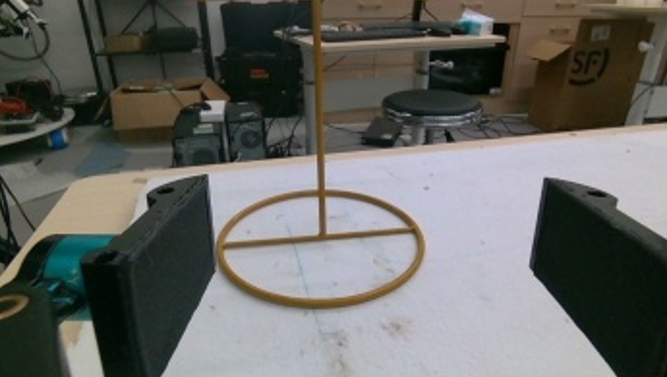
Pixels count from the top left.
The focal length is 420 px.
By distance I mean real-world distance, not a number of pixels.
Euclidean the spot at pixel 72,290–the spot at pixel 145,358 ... 1.8 cm.
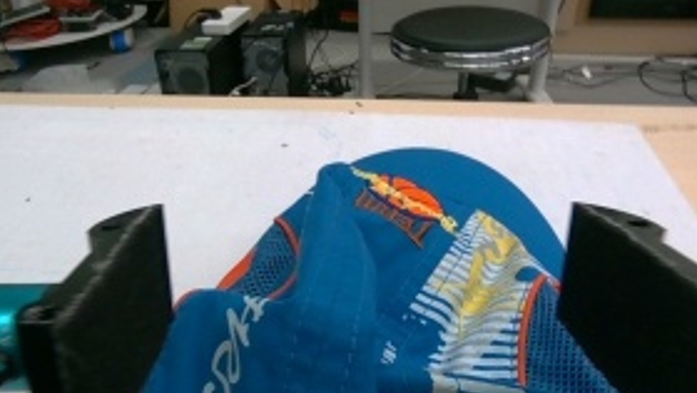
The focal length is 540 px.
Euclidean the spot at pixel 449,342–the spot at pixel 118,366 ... 12.2 cm.
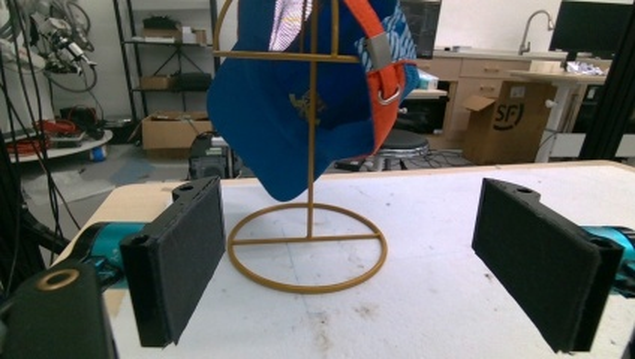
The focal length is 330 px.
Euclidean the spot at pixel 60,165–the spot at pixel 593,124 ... 307.2 cm.
